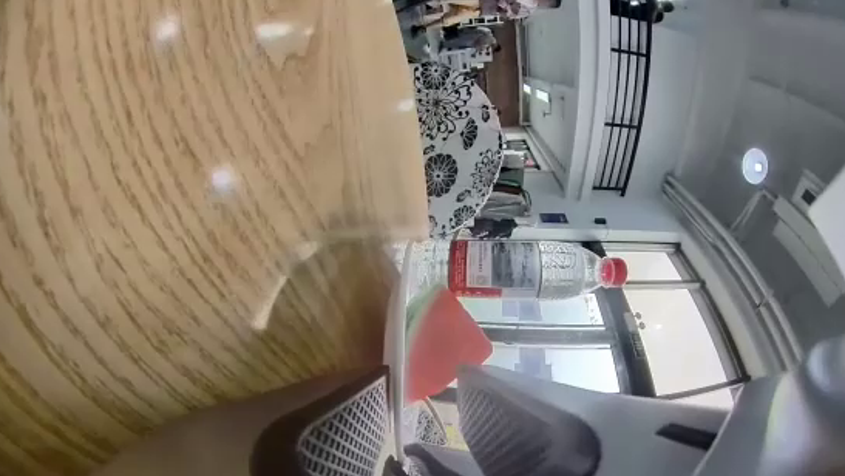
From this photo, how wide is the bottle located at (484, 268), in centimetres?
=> 5.2 cm
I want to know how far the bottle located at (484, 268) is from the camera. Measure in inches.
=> 8.2 in
